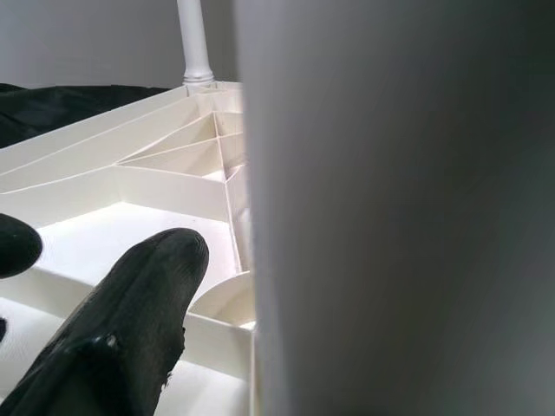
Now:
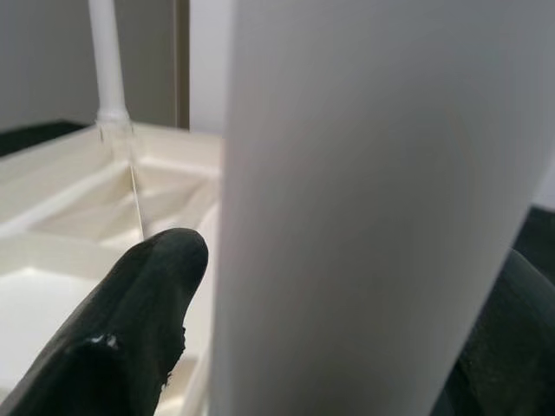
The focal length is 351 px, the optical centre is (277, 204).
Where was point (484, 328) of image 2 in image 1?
out of view
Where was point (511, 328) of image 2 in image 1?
out of view
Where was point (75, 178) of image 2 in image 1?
[165, 128]
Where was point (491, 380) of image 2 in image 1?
out of view
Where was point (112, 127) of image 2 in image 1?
[196, 84]
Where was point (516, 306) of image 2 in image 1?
out of view
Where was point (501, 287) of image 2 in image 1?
out of view
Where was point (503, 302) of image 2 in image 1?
out of view
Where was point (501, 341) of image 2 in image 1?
out of view
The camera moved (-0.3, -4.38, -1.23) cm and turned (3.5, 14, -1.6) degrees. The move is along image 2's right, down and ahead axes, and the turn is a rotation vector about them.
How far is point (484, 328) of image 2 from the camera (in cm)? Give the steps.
Same point in image 1: out of view, so can't triangulate
Depth ~ 6.5 cm
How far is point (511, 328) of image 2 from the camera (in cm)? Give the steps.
Same point in image 1: out of view, so can't triangulate
Depth ~ 6.1 cm
